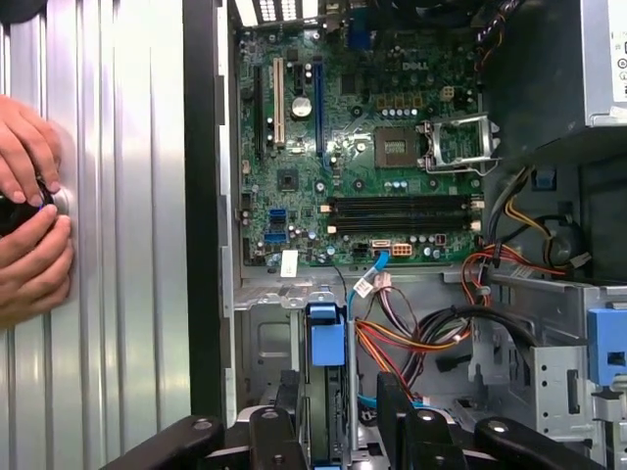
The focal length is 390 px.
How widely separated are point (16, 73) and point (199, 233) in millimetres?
353

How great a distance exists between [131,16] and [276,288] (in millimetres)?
335

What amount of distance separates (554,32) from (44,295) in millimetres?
509

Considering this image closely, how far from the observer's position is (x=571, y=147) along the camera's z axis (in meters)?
0.307

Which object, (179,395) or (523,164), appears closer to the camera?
(523,164)

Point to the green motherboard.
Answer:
(362, 147)

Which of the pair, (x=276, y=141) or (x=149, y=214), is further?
(x=149, y=214)

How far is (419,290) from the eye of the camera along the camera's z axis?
40.0 cm

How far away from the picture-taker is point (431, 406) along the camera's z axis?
39.5cm

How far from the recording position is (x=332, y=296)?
0.252 meters

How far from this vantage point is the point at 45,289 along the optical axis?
382 mm

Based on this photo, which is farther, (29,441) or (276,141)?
(29,441)

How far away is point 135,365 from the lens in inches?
16.11

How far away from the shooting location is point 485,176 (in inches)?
15.82

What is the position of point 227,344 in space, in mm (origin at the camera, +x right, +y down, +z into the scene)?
(-53, 64, 238)

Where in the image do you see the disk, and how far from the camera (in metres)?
(326, 338), 0.251 metres

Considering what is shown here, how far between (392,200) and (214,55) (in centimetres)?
21.8

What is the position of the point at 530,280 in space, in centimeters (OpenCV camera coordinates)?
(16.9, 3.2, 30.1)

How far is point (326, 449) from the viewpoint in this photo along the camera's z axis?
253 millimetres
